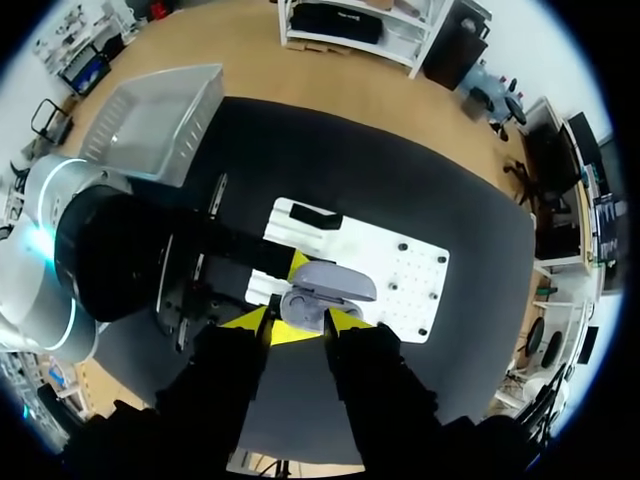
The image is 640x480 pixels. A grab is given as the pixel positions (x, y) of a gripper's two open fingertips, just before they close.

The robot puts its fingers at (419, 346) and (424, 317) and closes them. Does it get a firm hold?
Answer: Yes

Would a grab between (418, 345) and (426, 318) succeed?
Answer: Yes

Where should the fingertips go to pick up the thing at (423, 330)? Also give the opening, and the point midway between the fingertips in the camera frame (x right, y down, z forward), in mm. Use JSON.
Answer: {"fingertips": [[419, 341], [426, 322]], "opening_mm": 35, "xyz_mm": [191, 162, 282]}

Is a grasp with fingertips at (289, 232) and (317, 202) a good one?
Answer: Yes

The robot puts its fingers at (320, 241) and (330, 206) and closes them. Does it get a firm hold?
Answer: Yes

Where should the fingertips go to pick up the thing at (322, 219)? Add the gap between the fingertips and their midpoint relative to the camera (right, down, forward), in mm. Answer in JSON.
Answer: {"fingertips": [[310, 235], [318, 206]], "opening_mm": 43, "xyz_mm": [12, -18, 297]}

